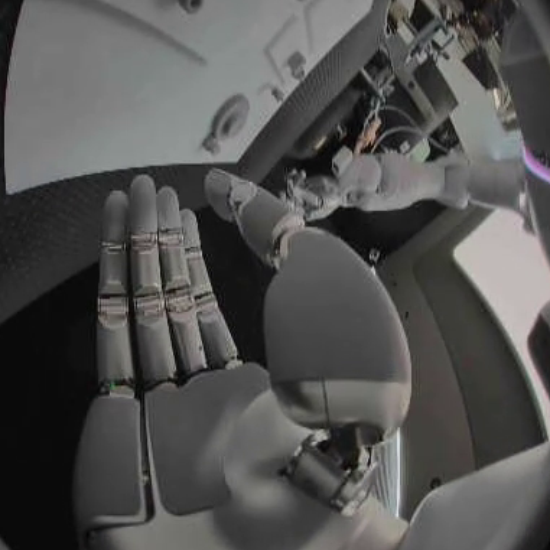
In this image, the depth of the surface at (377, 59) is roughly 40.4 inches.
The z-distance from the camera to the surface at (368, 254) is 111.8 inches.
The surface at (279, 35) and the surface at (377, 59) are 63.4 inches apart.
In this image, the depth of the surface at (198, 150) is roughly 9.1 inches.
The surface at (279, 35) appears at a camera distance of 6.0 inches.
